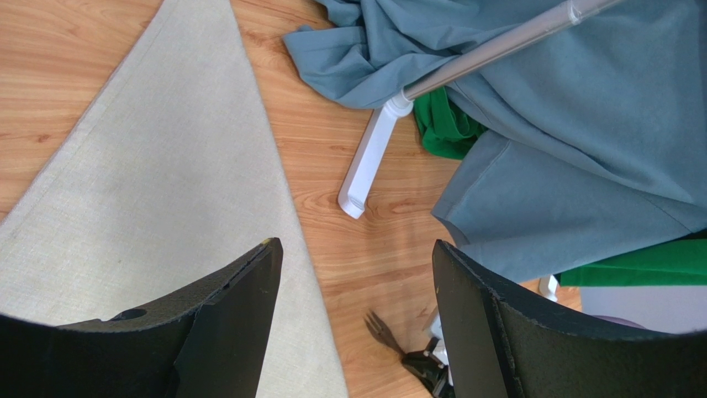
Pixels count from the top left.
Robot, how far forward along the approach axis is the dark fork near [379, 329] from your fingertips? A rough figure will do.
10 cm.
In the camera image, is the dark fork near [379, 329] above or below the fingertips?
Below.
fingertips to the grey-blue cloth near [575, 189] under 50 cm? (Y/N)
Y.
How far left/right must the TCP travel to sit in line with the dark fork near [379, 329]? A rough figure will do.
Right 3 cm.
